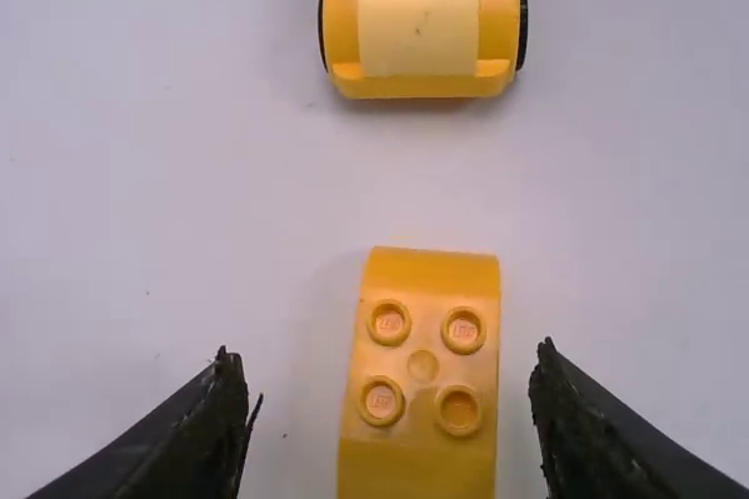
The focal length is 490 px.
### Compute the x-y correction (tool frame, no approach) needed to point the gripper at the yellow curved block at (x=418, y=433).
Right by 0.3 inches / down by 0.4 inches.

